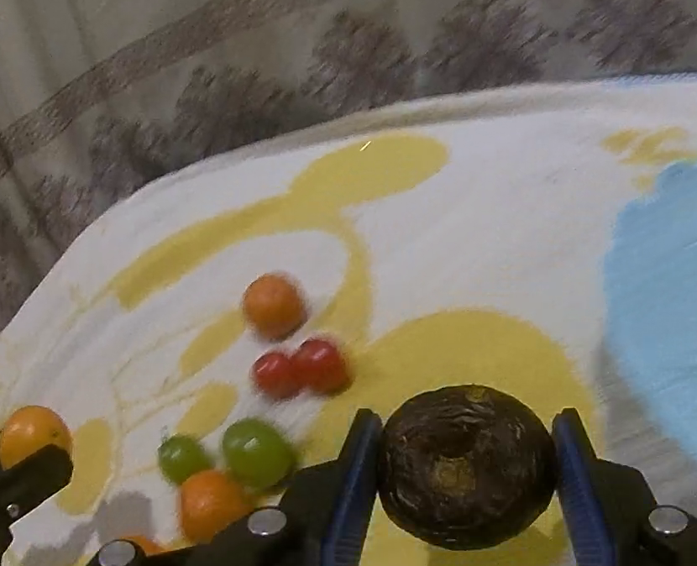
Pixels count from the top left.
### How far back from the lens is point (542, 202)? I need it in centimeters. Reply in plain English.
Seen from the camera, point (542, 202) lies at a depth of 31.7 centimeters.

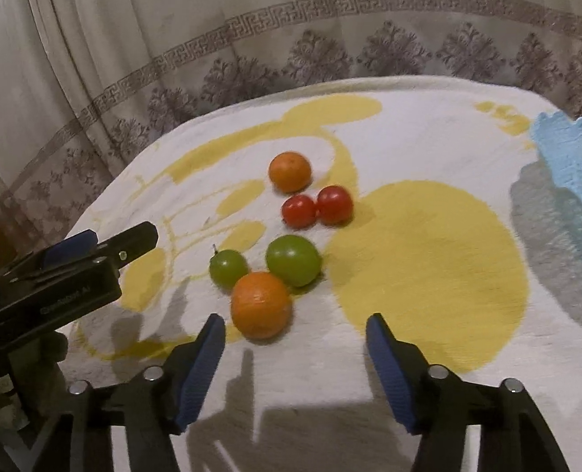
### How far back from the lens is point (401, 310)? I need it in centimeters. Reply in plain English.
Seen from the camera, point (401, 310) lies at a depth of 14.6 centimeters.

